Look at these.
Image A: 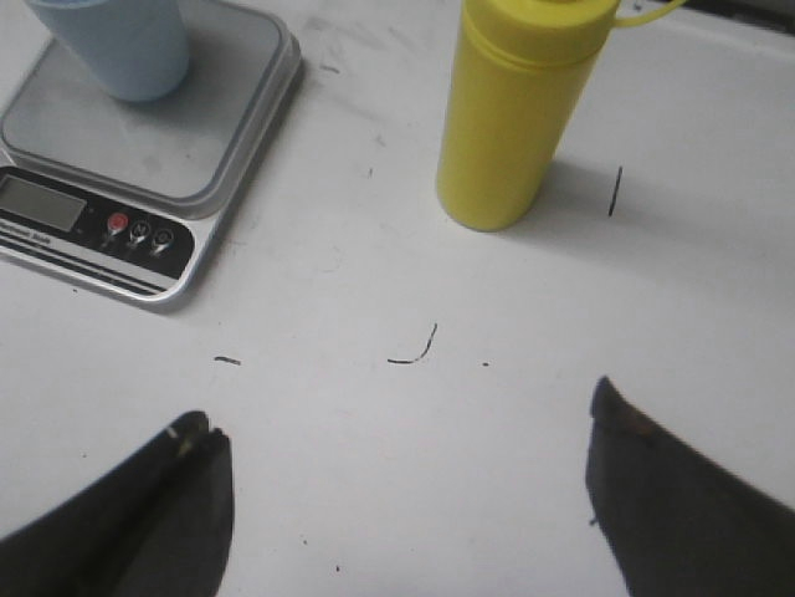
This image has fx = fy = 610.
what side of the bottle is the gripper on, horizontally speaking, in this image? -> left
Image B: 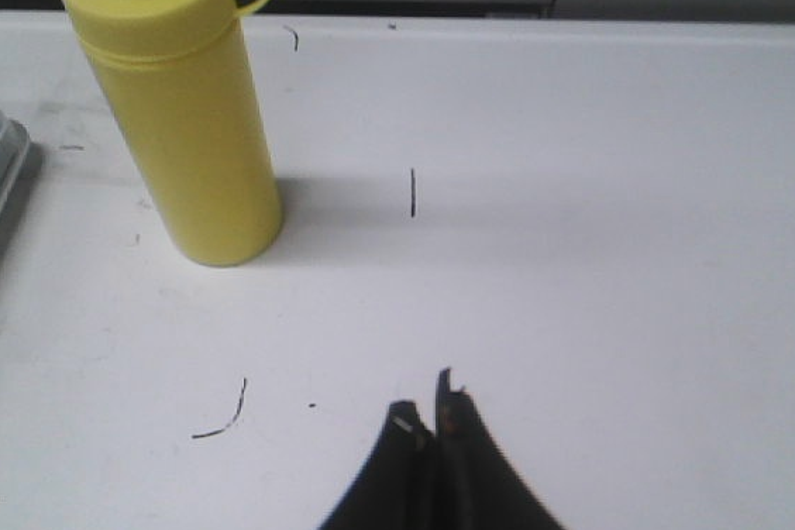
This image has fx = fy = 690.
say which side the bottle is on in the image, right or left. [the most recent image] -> left
